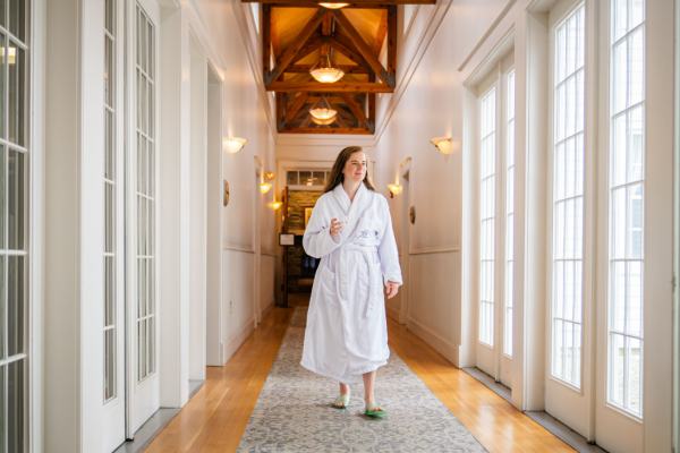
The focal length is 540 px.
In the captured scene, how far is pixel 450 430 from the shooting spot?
8.32 ft

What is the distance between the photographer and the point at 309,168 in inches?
432

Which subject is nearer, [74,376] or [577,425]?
[74,376]

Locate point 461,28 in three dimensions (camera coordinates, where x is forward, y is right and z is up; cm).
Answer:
(424, 96, 157)

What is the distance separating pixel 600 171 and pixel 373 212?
1.16m

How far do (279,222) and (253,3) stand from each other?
16.9ft

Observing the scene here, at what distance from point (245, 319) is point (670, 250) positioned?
4.52 meters

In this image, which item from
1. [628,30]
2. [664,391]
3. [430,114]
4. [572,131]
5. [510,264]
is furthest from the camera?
[430,114]

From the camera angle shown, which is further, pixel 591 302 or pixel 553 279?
pixel 553 279

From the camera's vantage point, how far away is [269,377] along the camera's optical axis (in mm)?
3725

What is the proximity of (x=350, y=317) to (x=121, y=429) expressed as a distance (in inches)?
47.5

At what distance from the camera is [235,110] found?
497 cm

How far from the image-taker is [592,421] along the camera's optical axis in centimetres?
234

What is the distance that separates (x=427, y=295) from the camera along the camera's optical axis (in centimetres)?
550

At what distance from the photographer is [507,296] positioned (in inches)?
137

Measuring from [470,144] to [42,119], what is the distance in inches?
125

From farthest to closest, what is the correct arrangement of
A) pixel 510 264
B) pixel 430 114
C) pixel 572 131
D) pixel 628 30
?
pixel 430 114 > pixel 510 264 > pixel 572 131 > pixel 628 30

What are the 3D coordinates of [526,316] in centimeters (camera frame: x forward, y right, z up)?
(288, 100, -48)

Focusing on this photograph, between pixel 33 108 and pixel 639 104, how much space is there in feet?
7.07

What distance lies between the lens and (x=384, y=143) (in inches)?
373

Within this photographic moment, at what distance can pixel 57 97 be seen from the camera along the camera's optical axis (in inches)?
71.1

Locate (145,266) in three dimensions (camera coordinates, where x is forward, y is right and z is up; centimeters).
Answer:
(269, -97, -20)

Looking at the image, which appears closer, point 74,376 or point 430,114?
point 74,376
